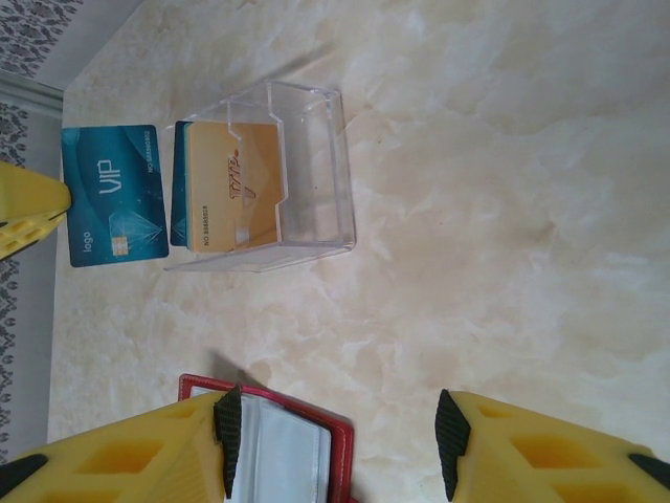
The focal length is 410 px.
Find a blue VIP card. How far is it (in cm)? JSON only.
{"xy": [117, 225], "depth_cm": 23.8}
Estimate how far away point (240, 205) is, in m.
0.260
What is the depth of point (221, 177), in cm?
25.9
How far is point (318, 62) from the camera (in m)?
0.283
